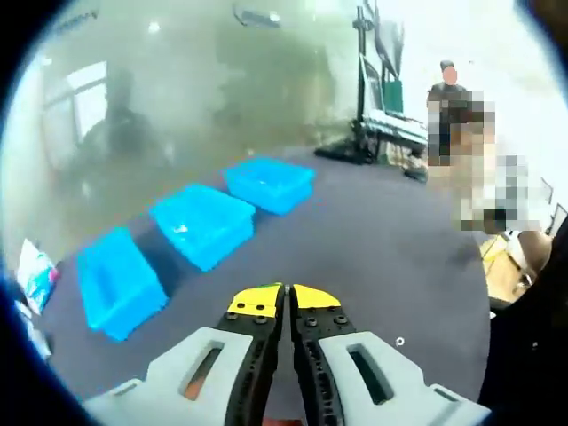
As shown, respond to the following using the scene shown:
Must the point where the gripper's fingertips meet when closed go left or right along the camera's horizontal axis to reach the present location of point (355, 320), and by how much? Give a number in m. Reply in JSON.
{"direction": "right", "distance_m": 0.075}

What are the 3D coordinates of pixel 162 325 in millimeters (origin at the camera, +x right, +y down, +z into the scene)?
(-152, 143, 152)

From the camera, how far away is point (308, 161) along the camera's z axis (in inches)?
23.84

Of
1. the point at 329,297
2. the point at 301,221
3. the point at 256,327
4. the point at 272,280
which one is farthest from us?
the point at 301,221

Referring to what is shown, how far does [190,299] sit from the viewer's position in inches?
7.55

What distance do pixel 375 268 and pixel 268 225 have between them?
0.188 meters

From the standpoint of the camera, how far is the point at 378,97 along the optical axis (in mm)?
688

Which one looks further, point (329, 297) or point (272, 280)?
point (272, 280)

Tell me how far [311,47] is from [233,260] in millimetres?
899

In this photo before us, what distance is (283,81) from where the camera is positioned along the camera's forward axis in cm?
60.4

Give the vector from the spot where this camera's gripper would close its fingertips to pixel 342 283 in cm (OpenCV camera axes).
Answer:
(6.9, 4.8, 9.5)

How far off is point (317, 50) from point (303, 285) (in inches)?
37.72

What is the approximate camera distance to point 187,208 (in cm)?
30.4

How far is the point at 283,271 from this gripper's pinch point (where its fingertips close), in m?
0.121

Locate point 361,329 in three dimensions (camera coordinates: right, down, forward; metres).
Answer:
(0.078, 0.135, 0.162)

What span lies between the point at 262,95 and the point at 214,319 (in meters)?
0.635

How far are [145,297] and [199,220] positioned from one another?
0.554 ft

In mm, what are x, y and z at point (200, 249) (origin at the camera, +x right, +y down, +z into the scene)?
(-112, 55, 212)

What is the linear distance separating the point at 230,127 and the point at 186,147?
0.152 metres

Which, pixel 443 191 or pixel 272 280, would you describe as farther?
pixel 443 191

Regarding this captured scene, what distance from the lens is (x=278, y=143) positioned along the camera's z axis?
0.708 metres

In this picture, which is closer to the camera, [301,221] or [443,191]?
[301,221]

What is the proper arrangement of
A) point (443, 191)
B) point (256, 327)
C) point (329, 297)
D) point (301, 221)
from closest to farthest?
point (256, 327), point (329, 297), point (301, 221), point (443, 191)

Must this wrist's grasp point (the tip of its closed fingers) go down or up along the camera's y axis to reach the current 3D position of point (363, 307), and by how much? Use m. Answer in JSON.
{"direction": "down", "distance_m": 0.069}

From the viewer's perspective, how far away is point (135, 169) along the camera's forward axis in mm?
321

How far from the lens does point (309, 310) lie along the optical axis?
77 mm

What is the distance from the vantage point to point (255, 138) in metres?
0.610
